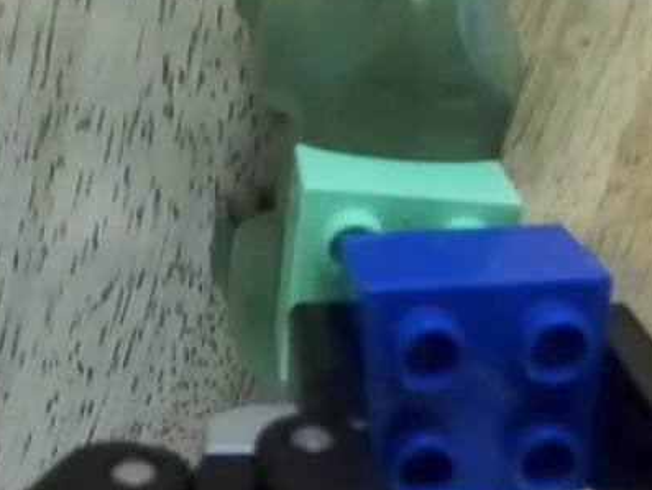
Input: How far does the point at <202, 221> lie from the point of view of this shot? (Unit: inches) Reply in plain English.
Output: Approximately 9.6 inches.
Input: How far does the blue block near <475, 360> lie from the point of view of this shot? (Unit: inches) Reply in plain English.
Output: Approximately 5.9 inches.
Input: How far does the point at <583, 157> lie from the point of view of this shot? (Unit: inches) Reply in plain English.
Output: Approximately 9.9 inches.
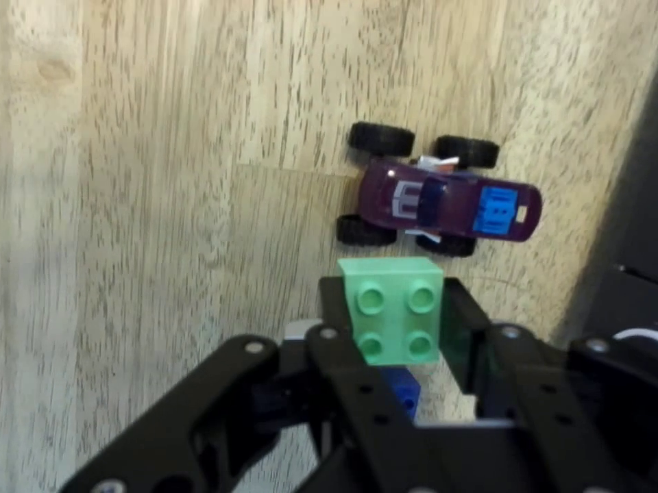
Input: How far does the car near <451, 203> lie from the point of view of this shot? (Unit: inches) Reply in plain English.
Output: Approximately 7.9 inches.
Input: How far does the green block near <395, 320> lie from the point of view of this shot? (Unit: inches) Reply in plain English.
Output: Approximately 6.2 inches.
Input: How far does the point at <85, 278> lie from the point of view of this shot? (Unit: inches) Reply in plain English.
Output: Approximately 8.7 inches.
